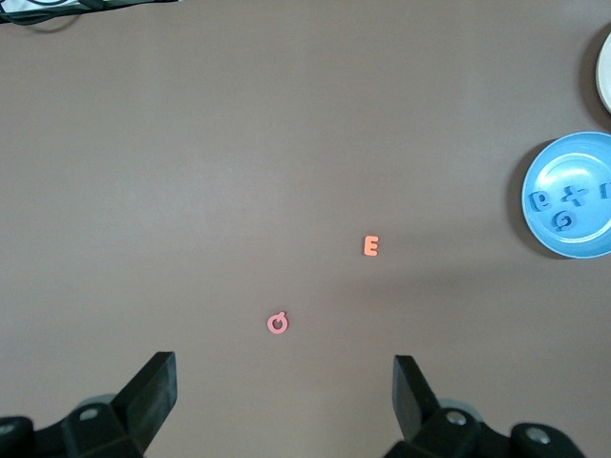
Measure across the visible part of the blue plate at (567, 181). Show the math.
Real size ≈ 19.0 cm
Edges: (566, 135), (566, 256)
Size in pixels = 256 − 135 = 121 px
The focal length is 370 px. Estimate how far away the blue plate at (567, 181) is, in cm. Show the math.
Distance = focal length × real size / size in pixels = 370 × 19.0 / 121 = 58.1 cm
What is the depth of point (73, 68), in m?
0.609
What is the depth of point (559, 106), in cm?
59.4
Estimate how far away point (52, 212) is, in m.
0.623
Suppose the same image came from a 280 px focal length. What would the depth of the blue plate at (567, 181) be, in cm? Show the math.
Distance = focal length × real size / size in pixels = 280 × 19.0 / 121 = 44.0 cm
